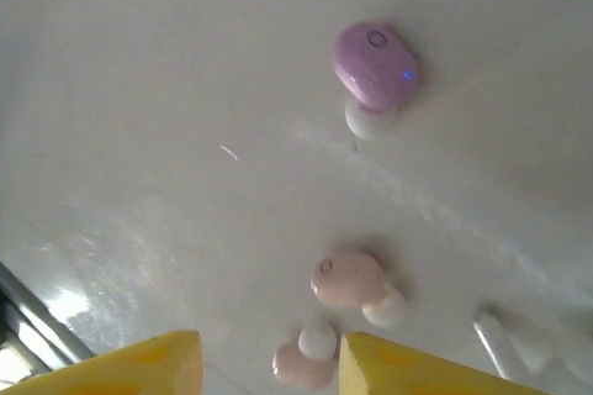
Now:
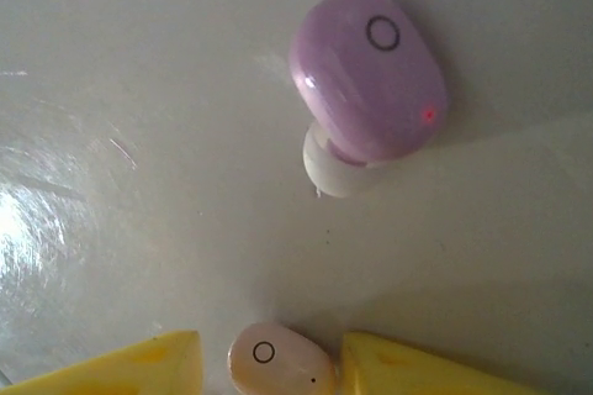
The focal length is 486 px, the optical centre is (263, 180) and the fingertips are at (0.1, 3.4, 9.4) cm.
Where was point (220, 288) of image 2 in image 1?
[300, 237]
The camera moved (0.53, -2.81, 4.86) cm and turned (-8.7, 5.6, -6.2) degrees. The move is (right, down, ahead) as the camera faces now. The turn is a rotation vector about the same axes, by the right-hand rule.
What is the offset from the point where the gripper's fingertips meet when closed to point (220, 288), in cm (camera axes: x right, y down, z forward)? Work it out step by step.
In image 1: (300, 237)
Lens distortion: small
Without the rotation = (300, 237) rotated by (8.7, -5.6, 6.2) degrees = (250, 164)
Disparity in y = 164 − 288 = -124 px
Pixels from centre = 164 − 180 = -16 px
Depth = (focal length × move down − pixels from centre × move ahead) / disparity = (486 × (-2.81) − (-16) × 4.86) / (-124) = (-1365.66 − (-77.76)) / (-124) = -1287.9 / (-124) = 10.4 cm
Right of the camera = (x − centre x) × depth / focal length = (220 − 263) × 10.4 / 486 = -0.9 cm
Down from the camera = (y − centre y) × depth / focal length = (288 − 180) × 10.4 / 486 = 2.3 cm
Offset = (right, down, depth) − fingertips = (-0.9, 2.3, 10.4) − (0.1, 3.4, 9.4) = (-1.0, -1.1, 1.0) cm
If I closed now, would that point be between the fingertips? maybe
